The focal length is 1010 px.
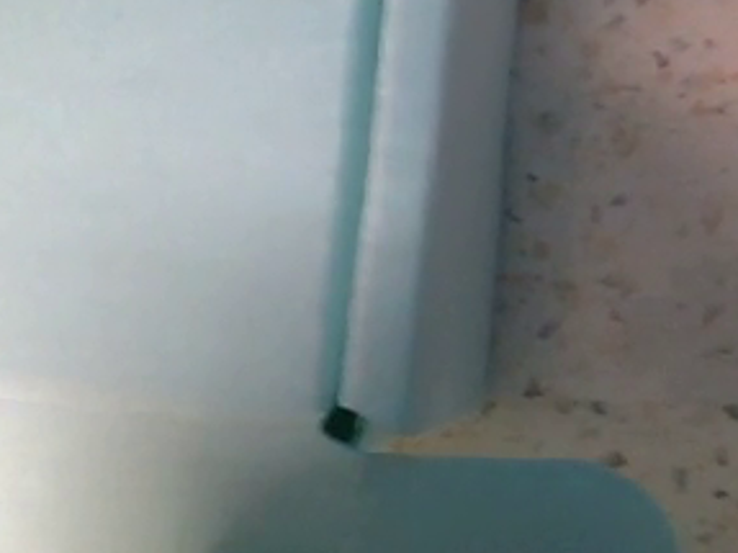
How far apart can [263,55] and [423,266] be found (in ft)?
0.084

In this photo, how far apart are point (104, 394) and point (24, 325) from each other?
1.2 centimetres

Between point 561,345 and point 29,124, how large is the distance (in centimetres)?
6.6

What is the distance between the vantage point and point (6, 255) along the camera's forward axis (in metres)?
0.105

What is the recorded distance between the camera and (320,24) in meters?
0.095

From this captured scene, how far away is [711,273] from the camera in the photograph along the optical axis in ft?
0.386

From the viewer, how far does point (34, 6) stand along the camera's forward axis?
0.106 m

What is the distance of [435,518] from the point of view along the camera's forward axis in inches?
3.61

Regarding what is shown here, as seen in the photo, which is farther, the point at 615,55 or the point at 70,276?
the point at 615,55

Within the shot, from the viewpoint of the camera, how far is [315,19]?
95mm

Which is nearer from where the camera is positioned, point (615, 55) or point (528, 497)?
point (528, 497)

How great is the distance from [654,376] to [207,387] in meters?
0.055

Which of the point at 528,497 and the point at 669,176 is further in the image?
the point at 669,176

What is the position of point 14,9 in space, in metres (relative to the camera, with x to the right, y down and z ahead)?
(-0.037, -0.028, 0.106)

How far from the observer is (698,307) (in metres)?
0.118

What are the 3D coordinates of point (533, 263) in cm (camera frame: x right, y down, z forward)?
(2.1, -0.2, 12.5)

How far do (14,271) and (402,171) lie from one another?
0.042m

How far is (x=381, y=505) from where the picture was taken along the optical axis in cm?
9.0

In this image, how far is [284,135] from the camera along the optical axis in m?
0.095

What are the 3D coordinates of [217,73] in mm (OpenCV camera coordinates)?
(-15, -20, 98)

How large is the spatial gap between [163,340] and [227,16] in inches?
1.26
